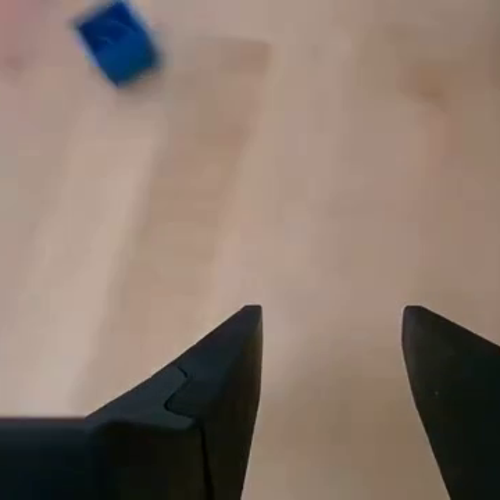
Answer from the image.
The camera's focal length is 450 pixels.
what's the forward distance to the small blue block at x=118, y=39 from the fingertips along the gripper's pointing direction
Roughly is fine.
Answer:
Approx. 0.16 m
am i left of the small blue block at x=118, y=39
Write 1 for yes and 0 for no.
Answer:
0
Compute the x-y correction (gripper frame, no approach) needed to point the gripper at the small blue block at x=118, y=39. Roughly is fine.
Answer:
0.10 m to the left / 0.08 m up
